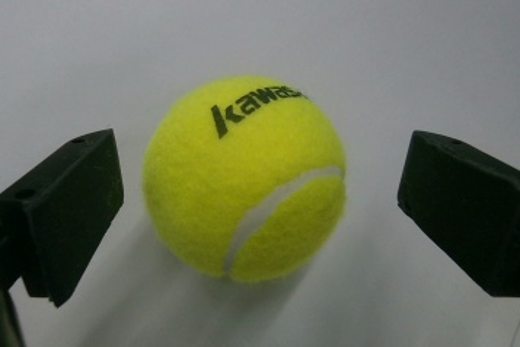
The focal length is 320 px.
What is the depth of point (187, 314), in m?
0.118
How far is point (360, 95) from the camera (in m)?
0.170
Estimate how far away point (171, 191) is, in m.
0.082
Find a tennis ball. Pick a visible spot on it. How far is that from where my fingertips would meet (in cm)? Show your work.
Where the fingertips would meet: at (254, 158), depth ~ 10.8 cm
Tennis ball: at (243, 174), depth ~ 7.7 cm
Forward = object depth - fingertip depth = 7.7 - 10.8 = -3.1 cm
Right of the fingertips ~ -0.4 cm
Down from the fingertips ~ 0.5 cm
Total distance = sqrt(forward**2 + right**2 + down**2) = sqrt((-3.1)**2 + (-0.4)**2 + 0.5**2) = 3.2 cm
